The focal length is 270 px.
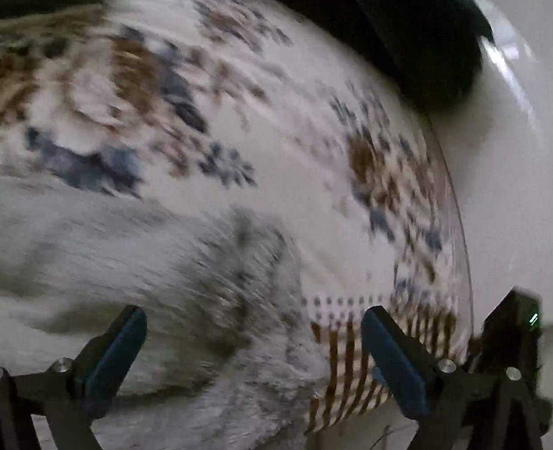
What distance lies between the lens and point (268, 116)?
35.5 centimetres

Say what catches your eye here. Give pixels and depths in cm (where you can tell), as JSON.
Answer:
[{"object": "bed cover", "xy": [296, 140], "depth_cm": 36.7}, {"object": "white floor", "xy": [540, 149]}]

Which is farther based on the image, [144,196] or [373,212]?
[373,212]

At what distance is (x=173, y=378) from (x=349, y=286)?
24.2 cm

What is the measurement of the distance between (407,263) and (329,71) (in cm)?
38.5

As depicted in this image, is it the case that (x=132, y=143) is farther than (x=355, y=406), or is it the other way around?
(x=355, y=406)

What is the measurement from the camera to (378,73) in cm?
59.2

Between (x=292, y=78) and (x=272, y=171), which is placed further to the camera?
(x=292, y=78)

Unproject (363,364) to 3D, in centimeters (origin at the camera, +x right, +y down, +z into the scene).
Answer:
(12.4, 19.2, 33.0)

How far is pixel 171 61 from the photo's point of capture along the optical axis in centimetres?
30.2

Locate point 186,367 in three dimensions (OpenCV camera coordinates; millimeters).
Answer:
(-79, 128, 210)

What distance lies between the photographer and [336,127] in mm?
423

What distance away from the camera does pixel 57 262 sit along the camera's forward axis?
168 millimetres

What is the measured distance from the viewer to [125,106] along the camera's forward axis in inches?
10.11

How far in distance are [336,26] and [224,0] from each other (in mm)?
281

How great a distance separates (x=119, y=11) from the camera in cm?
27.8

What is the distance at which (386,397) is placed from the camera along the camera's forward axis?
345mm

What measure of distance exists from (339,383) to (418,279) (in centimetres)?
23.9
